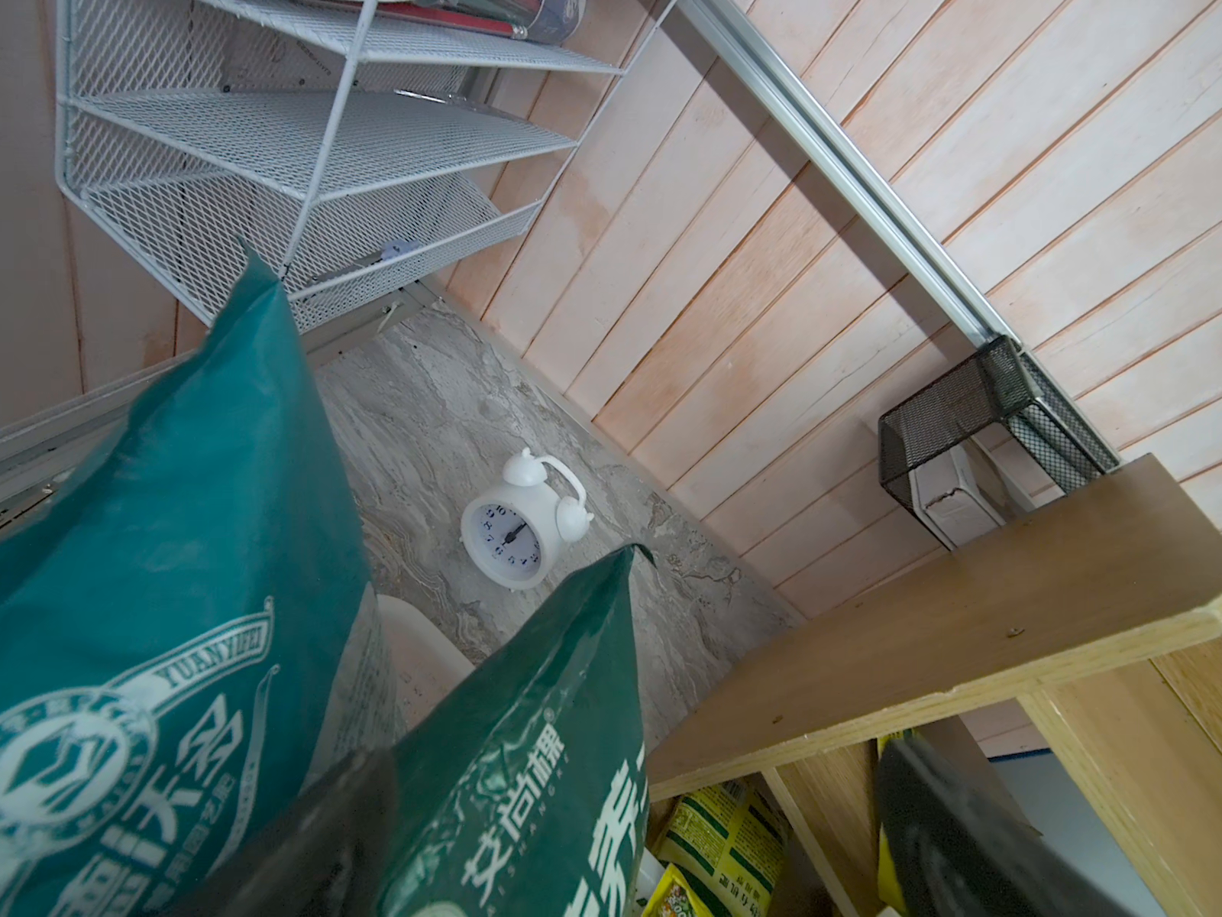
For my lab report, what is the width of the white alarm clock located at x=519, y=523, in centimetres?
7.3
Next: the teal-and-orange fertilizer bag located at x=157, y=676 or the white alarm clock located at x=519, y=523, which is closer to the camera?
teal-and-orange fertilizer bag
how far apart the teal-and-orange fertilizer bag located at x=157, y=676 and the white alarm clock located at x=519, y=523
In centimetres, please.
32.5
